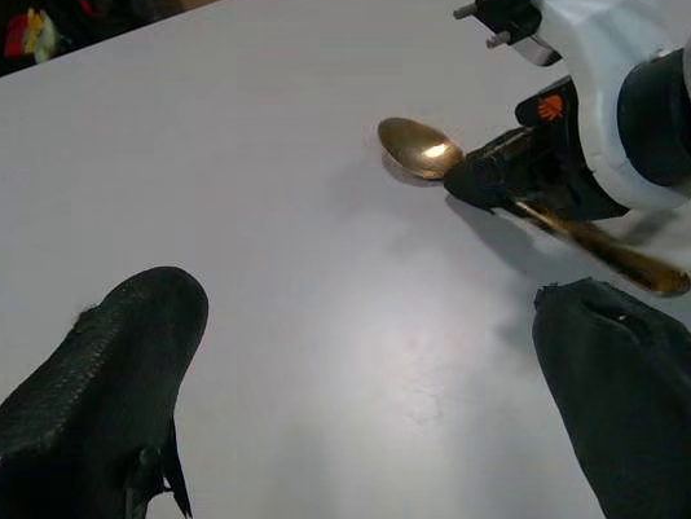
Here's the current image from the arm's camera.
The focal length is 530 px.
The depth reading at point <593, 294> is 89 mm.
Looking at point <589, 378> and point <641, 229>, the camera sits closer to point <589, 378>.
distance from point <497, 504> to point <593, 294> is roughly 139 mm
